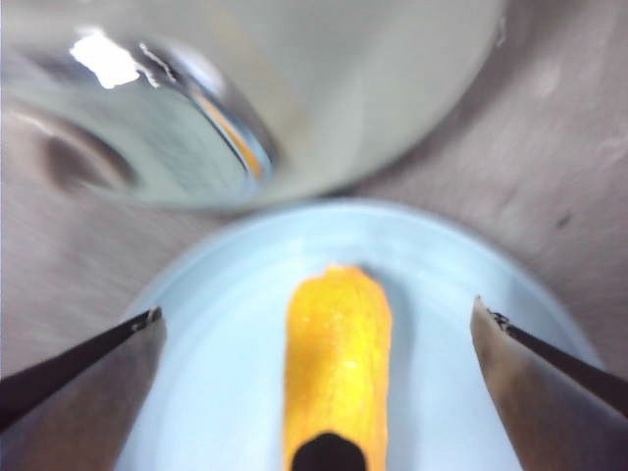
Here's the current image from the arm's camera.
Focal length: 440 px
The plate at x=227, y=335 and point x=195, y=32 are 133 mm apart.
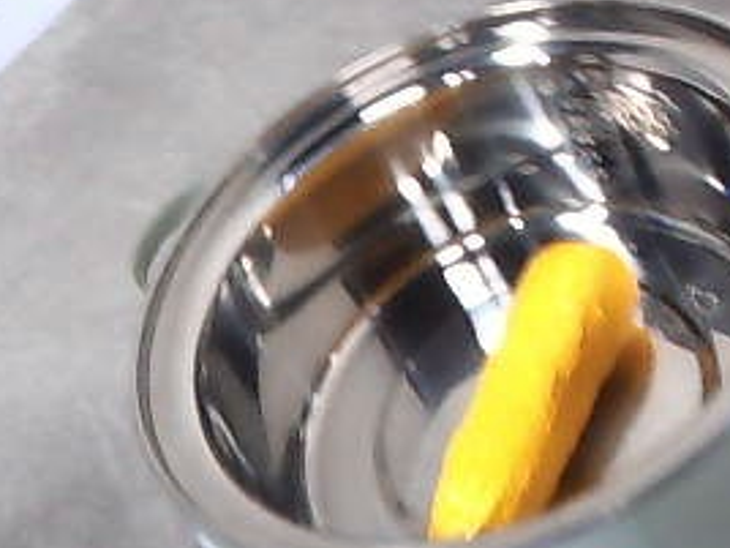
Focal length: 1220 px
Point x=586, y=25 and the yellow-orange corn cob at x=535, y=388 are 129 mm apart.
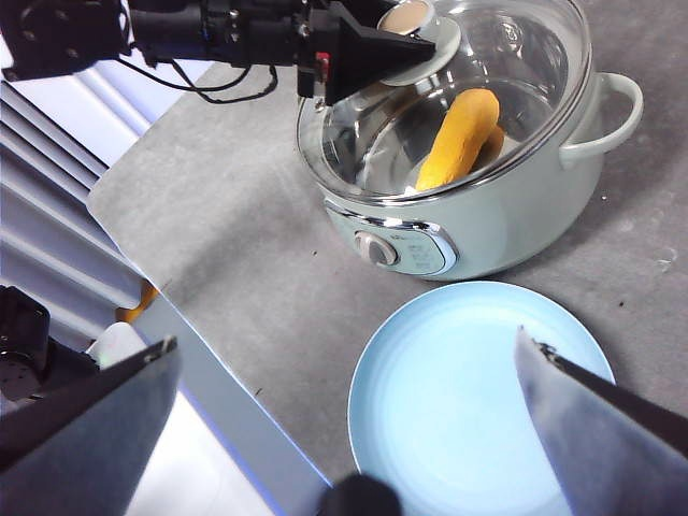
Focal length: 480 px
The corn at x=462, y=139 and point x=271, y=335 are 271 mm apart.
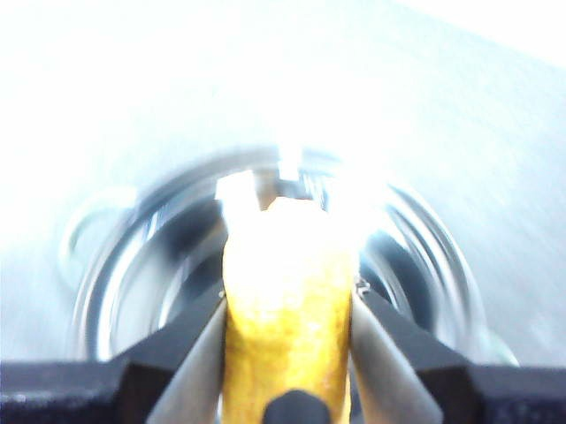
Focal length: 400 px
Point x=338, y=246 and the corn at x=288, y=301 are 22 mm apart.
